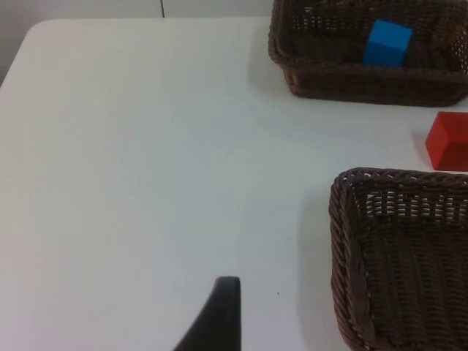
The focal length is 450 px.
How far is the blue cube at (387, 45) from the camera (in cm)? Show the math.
Actual size ≈ 4.9 cm
Edge pixels: (368, 40), (405, 51)
Size in pixels = √((405 − 368)² + (51 − 40)²) = 39 px
Depth = focal length × actual size ÷ size in pixels = 450 × 4.9 ÷ 39 = 56.5 cm
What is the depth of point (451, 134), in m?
0.501
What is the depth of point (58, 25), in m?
0.730
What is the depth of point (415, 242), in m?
0.451
